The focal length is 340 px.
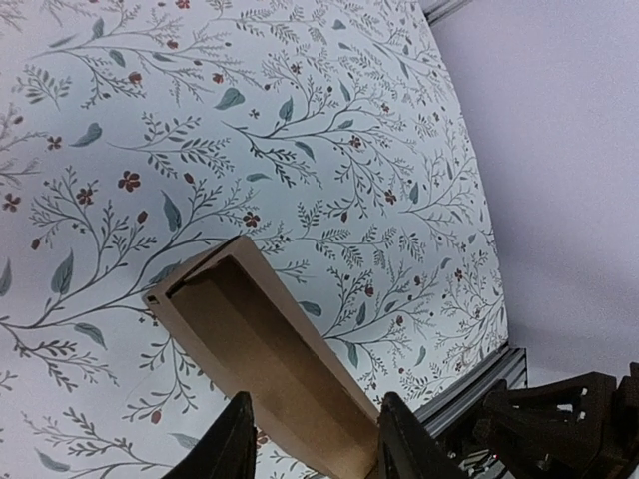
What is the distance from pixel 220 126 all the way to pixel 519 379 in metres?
0.655

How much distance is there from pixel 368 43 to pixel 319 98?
16.6cm

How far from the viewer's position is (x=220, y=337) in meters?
0.156

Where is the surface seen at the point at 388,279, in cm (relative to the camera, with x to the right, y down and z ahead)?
(7.9, 5.0, 36.3)

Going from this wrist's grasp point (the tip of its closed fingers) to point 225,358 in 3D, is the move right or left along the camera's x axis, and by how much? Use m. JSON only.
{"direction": "left", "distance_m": 0.045}

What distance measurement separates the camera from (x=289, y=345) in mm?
173

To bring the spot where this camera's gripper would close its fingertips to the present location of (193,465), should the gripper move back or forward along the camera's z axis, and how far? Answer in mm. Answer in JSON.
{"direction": "back", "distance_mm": 37}

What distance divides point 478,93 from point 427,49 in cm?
14.0

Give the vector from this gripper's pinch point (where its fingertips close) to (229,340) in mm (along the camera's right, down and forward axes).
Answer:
(-43, 0, 65)

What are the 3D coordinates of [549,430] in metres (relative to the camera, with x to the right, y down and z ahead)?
(0.126, 0.107, 0.133)

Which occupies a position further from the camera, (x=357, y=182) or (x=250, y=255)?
(x=357, y=182)

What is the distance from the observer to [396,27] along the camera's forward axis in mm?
499

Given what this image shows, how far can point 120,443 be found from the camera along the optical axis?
183mm

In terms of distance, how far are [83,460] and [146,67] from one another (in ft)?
1.033

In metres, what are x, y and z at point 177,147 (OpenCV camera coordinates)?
(-0.112, -0.070, 0.253)

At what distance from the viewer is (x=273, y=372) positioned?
0.166 m

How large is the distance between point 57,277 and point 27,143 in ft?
0.337

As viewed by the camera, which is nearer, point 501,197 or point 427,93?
point 427,93

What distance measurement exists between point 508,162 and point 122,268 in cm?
62.7

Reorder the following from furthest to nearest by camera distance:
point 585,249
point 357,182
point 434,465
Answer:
point 585,249 → point 357,182 → point 434,465

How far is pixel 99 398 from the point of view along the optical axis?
0.602 ft

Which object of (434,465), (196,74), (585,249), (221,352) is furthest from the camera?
(585,249)

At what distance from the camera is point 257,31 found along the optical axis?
0.322 metres

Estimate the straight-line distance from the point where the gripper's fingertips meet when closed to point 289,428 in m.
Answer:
0.090

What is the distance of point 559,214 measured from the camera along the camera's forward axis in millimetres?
491

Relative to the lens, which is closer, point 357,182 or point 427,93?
point 357,182

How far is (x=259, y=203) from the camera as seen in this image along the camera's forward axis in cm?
28.9
